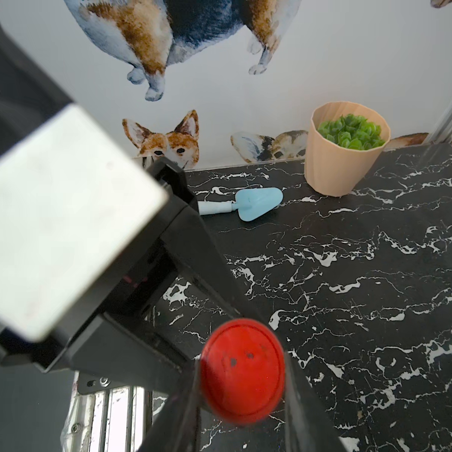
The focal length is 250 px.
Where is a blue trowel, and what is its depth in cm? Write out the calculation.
Pixel: (254, 203)
Edge pixels: (239, 189), (241, 220)
Span in pixels = √((241 − 239)² + (220 − 189)²) = 31 px
Actual span ≈ 5.9 cm
Depth = focal length × actual span ÷ span in pixels = 250 × 5.9 ÷ 31 = 47.6 cm
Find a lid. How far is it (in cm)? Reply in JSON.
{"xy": [243, 372], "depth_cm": 8.7}
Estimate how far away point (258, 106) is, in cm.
50.4
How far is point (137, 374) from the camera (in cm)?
9.8
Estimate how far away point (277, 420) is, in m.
0.307
